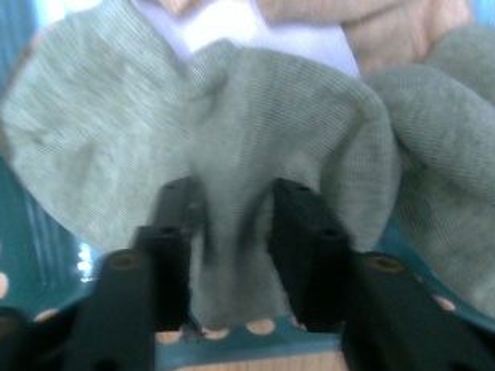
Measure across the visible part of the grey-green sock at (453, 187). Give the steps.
True size ≈ 8.3 cm
Edge pixels: (453, 32), (453, 289)
Size in the image = 289 - 32 = 257 px
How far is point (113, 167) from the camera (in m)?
0.117
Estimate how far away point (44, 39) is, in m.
0.109
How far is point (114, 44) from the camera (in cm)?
10.6
